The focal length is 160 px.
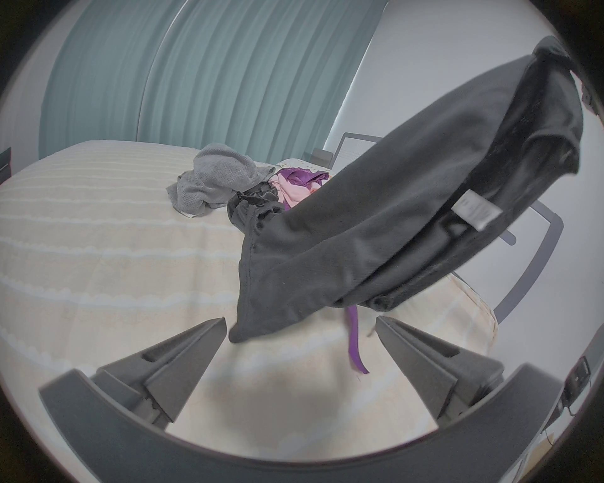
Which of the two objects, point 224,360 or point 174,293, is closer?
point 224,360

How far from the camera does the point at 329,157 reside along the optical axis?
1335 millimetres

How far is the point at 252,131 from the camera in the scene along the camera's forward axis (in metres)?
1.22

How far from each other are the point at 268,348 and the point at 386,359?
0.15m

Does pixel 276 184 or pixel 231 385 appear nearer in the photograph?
pixel 231 385

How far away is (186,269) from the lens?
173mm

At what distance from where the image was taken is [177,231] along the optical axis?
0.22 meters

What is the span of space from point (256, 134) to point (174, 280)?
1486mm

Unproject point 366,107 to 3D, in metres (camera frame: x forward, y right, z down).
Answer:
(1.003, 0.513, -1.057)

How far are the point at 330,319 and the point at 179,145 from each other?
5.369 feet

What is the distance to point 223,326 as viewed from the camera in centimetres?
9.1

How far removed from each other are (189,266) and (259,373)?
0.15m

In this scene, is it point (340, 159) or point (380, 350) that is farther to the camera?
point (340, 159)

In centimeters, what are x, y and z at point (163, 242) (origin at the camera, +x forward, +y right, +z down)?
(18.8, -19.5, 0.2)

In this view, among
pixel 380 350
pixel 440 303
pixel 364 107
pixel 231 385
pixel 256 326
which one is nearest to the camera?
pixel 231 385

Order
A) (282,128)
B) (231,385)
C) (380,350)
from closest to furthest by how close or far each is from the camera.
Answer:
(231,385) < (380,350) < (282,128)

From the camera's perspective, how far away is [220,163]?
315mm

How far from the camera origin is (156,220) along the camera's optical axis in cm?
21.5

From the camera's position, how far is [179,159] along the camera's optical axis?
0.55 m

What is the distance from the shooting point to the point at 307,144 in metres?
1.49

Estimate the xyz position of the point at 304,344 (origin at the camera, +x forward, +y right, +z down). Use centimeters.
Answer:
(15.5, 0.4, 10.9)

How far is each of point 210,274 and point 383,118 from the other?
129.3 centimetres

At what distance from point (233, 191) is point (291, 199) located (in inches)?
5.86
